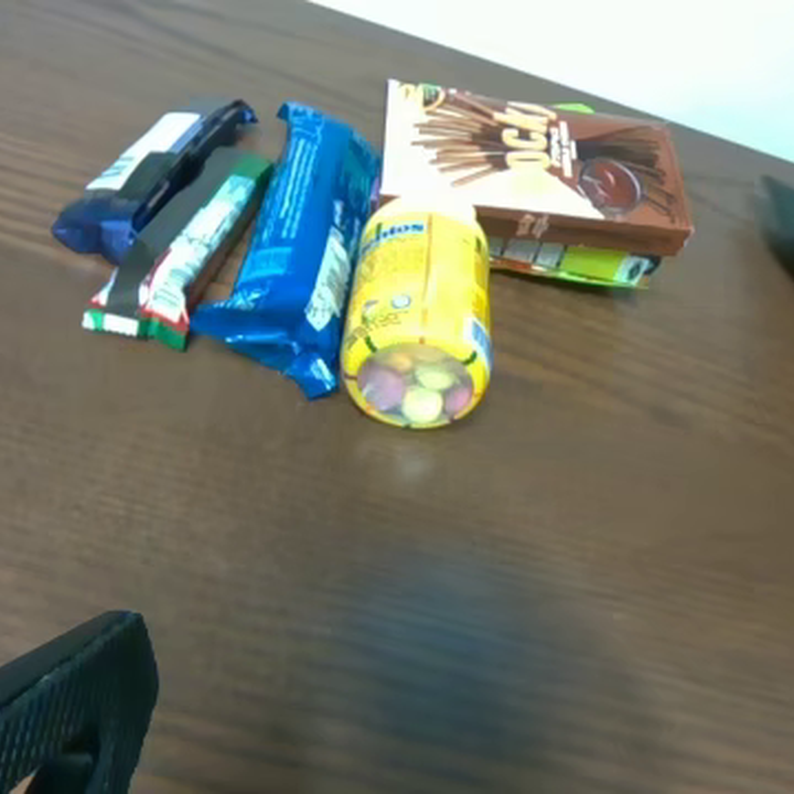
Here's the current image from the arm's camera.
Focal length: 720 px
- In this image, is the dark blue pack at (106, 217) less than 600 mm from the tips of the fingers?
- Yes.
